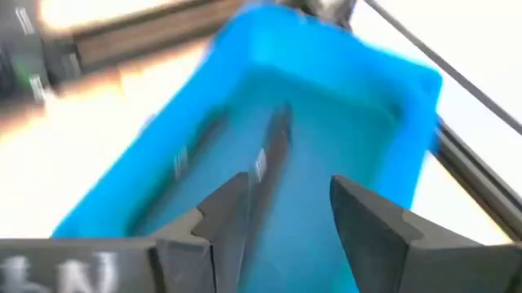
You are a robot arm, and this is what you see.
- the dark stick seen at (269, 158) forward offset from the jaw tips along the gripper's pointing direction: 12.3 cm
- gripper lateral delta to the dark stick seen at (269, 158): left by 0.2 cm
